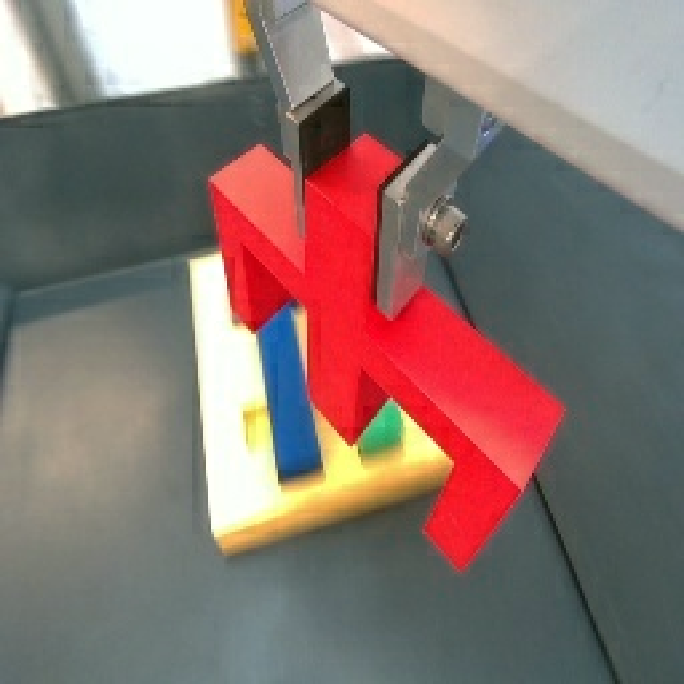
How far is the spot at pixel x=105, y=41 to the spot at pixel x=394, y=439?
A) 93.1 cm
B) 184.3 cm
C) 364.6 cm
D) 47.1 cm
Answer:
D)
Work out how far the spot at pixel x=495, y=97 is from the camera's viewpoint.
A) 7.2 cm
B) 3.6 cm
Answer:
A)
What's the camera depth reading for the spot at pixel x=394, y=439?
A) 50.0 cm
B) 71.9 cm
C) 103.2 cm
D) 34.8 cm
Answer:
D)
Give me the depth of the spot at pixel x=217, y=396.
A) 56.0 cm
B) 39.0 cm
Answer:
B)
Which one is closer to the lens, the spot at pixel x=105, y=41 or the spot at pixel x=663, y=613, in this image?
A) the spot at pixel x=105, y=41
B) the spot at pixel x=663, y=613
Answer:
B)
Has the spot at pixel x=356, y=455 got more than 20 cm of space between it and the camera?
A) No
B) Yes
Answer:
B)
